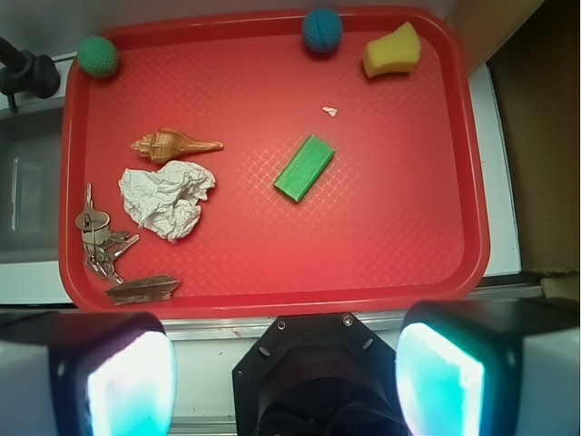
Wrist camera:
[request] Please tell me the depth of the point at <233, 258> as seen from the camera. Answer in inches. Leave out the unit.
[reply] 12.2
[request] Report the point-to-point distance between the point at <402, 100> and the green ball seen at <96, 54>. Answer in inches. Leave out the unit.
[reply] 13.4
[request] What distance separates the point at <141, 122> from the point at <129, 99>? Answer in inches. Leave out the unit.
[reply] 1.3
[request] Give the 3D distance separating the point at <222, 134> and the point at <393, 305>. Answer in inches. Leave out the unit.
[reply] 9.7
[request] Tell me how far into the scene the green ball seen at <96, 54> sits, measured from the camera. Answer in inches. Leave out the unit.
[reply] 12.2
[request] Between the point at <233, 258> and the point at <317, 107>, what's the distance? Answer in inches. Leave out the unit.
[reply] 7.3
